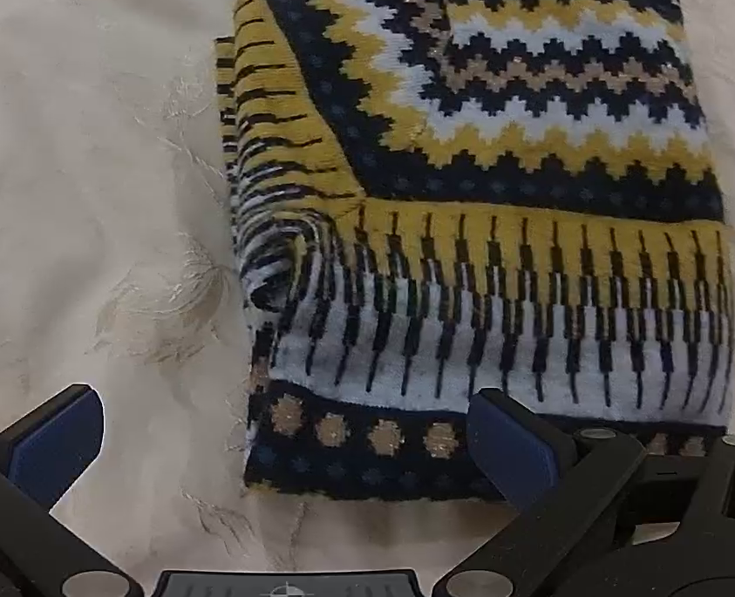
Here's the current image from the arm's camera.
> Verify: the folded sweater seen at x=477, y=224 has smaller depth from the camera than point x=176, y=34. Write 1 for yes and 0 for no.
1
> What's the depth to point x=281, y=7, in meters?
0.246 meters.
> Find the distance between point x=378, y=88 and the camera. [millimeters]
239 millimeters.
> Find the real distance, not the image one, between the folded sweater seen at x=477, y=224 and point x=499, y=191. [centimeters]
1.6 centimeters.
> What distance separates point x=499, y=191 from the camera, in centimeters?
23.2 centimeters.
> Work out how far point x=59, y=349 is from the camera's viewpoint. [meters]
0.239 meters.
